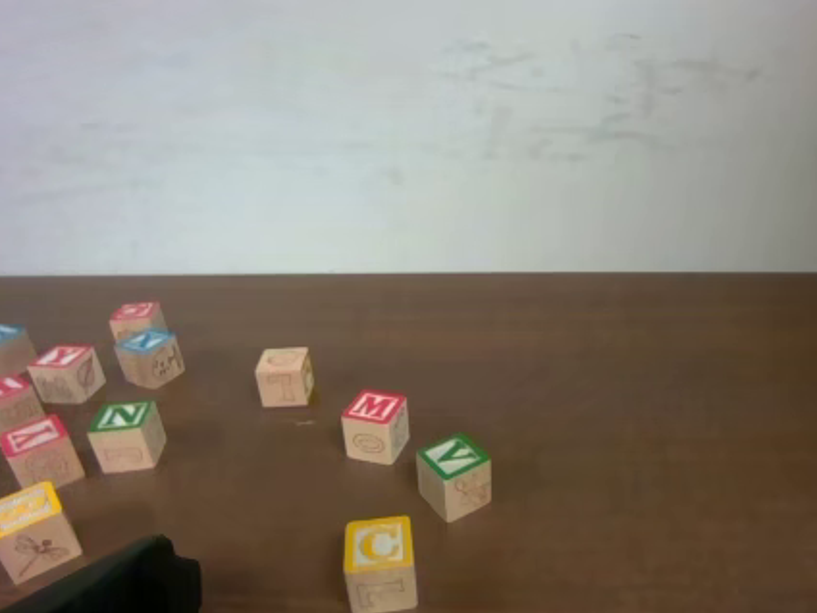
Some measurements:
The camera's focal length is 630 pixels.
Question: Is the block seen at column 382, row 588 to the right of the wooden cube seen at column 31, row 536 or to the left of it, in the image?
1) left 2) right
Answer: 2

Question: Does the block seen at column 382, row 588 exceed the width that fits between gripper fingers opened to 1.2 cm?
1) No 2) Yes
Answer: 2

